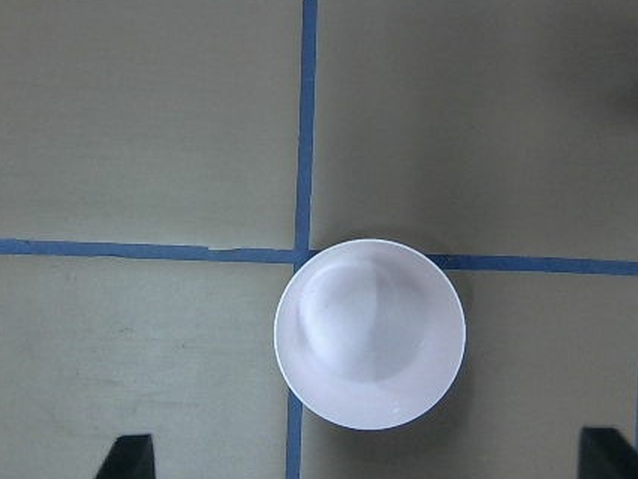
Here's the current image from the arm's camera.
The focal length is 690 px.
distance from camera to point 222,434: 49 centimetres
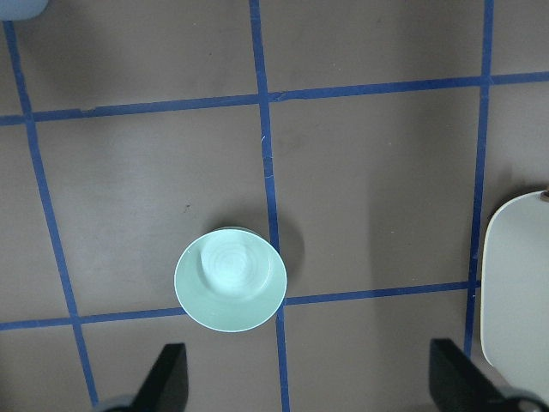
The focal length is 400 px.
distance from camera to point 500,129: 43 centimetres
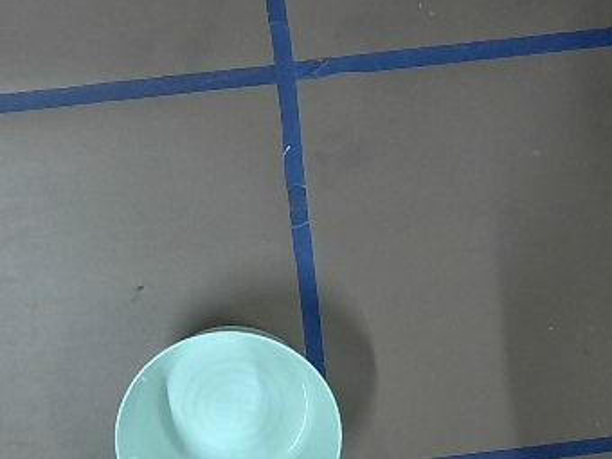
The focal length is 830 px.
distance from camera to the mint-green bowl at 229,431: 48 centimetres
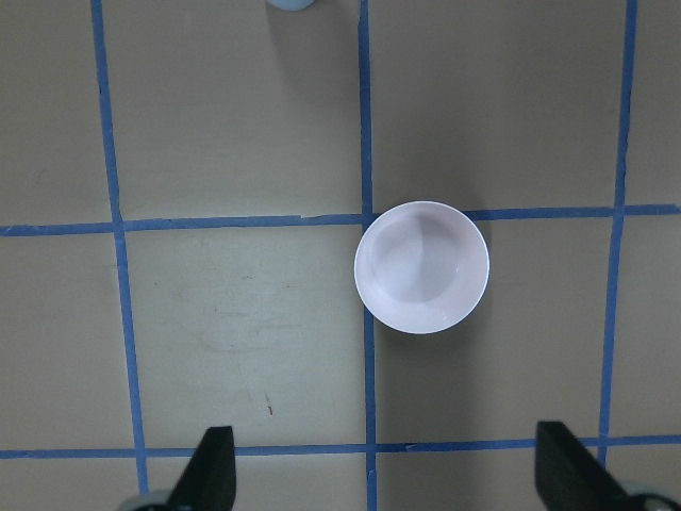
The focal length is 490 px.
distance from camera to the pale pink bowl at 420,266: 48 centimetres
